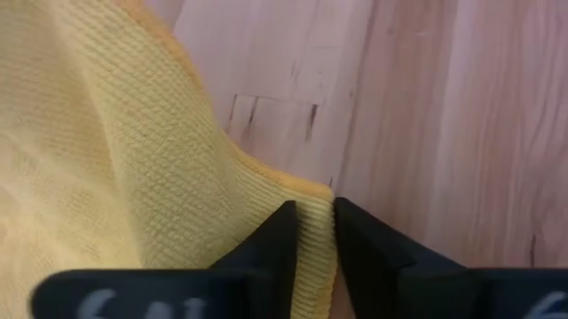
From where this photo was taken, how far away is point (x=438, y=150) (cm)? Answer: 8.3cm.
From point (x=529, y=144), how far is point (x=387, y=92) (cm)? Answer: 4.1cm.
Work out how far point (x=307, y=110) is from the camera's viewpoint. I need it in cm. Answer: 9.6cm.
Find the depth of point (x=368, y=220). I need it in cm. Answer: 8.5cm.
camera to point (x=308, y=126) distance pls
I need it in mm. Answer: 94mm.
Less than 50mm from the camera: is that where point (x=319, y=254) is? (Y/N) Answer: N.
